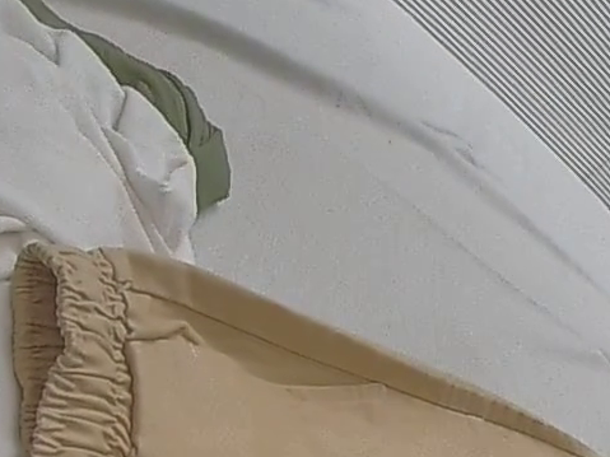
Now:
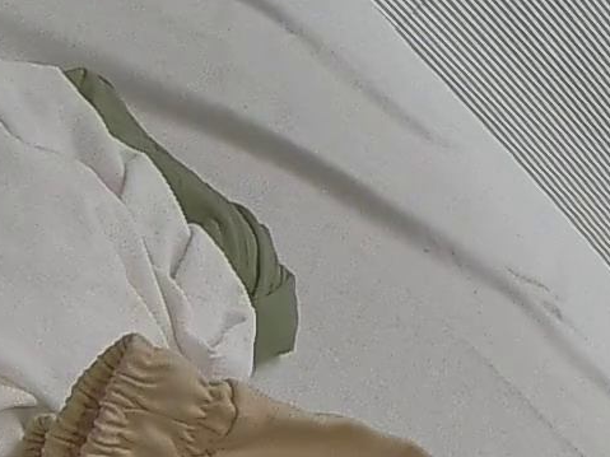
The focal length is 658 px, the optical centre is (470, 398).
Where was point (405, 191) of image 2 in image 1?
[311, 53]
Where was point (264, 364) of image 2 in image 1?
[206, 208]
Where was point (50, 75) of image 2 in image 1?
out of view
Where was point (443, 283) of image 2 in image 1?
[359, 134]
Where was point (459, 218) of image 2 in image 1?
[366, 75]
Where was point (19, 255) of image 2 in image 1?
out of view
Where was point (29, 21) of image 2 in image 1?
out of view
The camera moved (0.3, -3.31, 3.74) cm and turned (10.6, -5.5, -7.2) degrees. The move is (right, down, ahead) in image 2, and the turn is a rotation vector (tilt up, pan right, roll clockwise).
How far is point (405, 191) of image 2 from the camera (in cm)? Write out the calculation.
Match in image 1: (311, 53)
Lens distortion: too large to triangulate
Depth ≈ 55.1 cm
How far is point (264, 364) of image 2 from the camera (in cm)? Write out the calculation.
Match in image 1: (206, 208)
Lens distortion: too large to triangulate
Depth ≈ 30.9 cm
